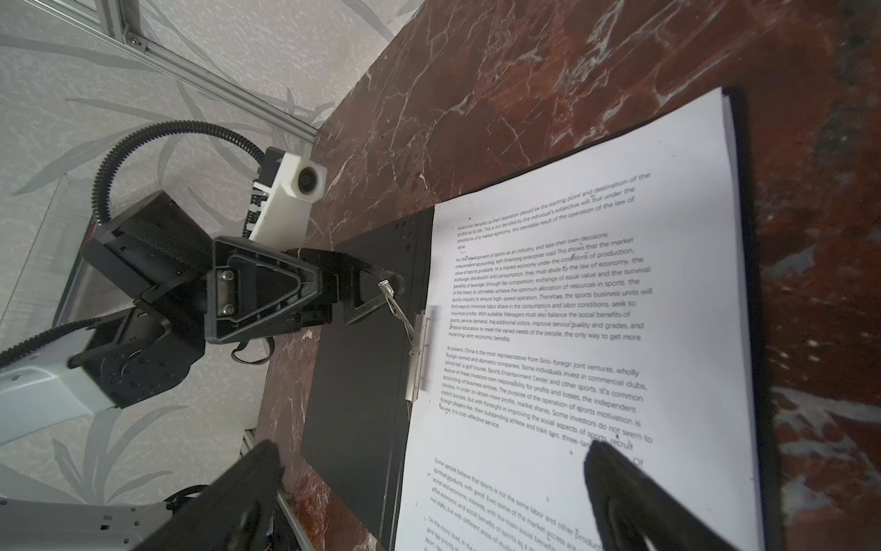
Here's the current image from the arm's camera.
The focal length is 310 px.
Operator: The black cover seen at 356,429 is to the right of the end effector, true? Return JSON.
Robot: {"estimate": false}
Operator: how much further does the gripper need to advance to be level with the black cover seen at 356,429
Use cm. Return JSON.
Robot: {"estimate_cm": 18.4}
